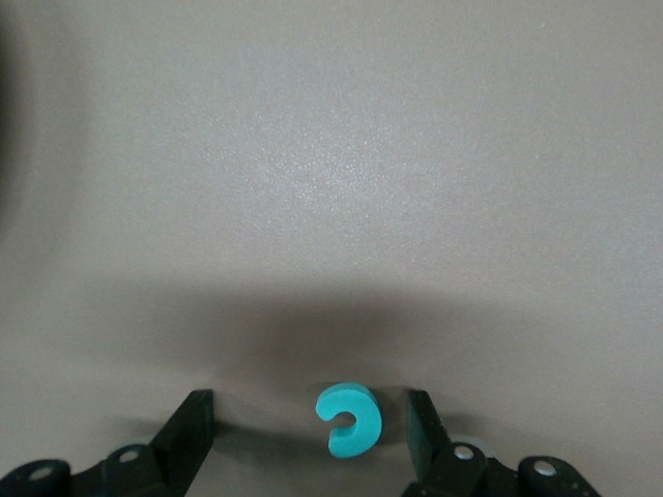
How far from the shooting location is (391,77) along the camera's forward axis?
14.8cm

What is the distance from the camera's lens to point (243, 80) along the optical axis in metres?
0.148

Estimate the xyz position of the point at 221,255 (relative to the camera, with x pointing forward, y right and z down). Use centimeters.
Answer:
(14.9, -4.2, 0.1)

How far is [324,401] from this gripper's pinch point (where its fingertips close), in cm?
2.4

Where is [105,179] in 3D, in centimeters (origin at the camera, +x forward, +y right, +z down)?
(14.8, -8.5, -2.7)

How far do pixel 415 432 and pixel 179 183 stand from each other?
12.1 centimetres

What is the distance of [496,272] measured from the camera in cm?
14.9

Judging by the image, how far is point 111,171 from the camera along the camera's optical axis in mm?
148

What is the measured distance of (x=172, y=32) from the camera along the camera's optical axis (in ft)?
0.484

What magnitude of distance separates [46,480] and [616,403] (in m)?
0.184

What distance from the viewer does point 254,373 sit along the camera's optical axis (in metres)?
0.149

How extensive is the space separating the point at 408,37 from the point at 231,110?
0.071 metres

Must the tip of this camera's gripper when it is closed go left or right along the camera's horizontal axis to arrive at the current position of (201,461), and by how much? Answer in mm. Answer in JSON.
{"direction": "left", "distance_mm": 38}

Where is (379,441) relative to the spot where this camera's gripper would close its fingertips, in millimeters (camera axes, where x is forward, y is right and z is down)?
(-14, 27, 8)

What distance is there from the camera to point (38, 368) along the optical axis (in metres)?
0.149

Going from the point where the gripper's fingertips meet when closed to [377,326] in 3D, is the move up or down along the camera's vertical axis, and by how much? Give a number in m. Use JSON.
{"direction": "up", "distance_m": 0.035}

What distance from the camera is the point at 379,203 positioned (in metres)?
0.148

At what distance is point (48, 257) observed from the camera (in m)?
0.148

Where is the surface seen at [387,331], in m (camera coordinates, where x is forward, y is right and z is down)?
(0.149, 0.020, 0.029)

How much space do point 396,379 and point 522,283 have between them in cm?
5.9

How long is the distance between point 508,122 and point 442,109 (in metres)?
0.025
